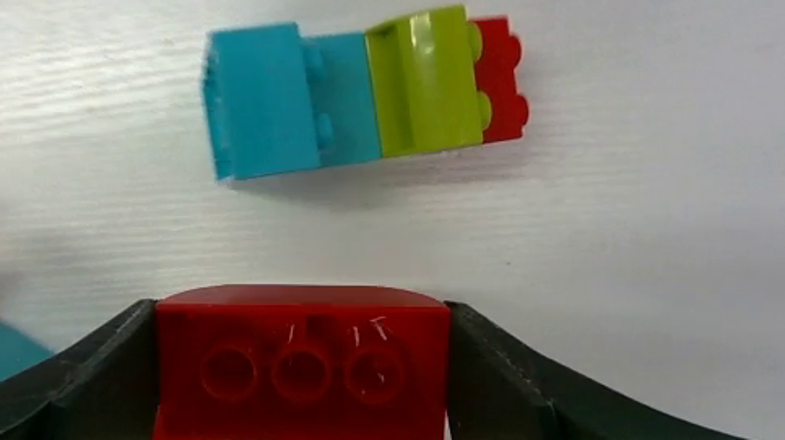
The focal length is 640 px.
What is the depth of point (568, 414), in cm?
8.0
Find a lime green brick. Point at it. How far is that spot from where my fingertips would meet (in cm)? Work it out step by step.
Where the fingertips would meet: pixel (300, 316), depth ~ 14.9 cm
Lime green brick: pixel (423, 54), depth ~ 14.2 cm
Ahead = object depth - fingertip depth = 14.2 - 14.9 = -0.7 cm
Right of the fingertips ~ 2.7 cm
Down from the fingertips ~ -5.9 cm
Total distance = sqrt(ahead**2 + right**2 + down**2) = sqrt((-0.7)**2 + 2.7**2 + (-5.9)**2) = 6.5 cm
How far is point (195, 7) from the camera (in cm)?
19.4
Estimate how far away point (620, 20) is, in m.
0.185
